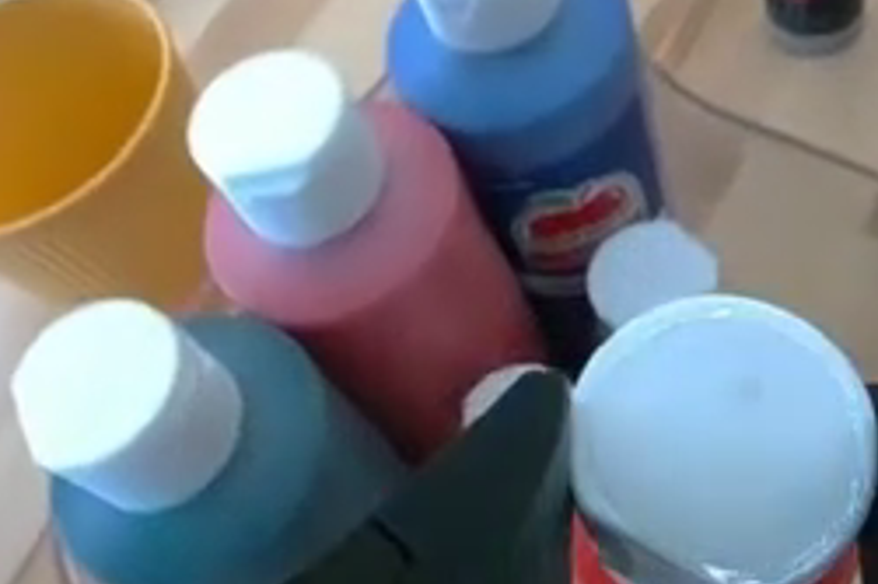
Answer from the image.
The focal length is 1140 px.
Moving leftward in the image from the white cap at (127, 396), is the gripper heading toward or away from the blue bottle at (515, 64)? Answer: Away from
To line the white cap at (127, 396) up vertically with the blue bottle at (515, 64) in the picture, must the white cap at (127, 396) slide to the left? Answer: No
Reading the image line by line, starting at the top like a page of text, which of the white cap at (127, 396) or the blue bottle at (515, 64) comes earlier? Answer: The blue bottle
